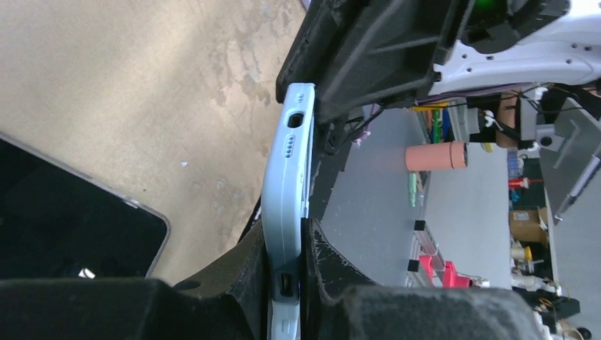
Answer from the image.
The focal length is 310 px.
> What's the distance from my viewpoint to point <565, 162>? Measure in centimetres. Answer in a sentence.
Point <565, 162> is at a depth of 65.2 cm.
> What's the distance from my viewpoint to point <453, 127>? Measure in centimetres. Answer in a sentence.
Point <453, 127> is at a depth of 128.4 cm.
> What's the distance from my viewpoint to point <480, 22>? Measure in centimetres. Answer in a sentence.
Point <480, 22> is at a depth of 22.8 cm.
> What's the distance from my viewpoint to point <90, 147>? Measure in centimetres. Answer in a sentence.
Point <90, 147> is at a depth of 21.0 cm.
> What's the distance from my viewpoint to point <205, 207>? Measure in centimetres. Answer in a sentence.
Point <205, 207> is at a depth of 28.7 cm.
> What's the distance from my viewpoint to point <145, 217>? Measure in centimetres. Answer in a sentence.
Point <145, 217> is at a depth of 22.9 cm.
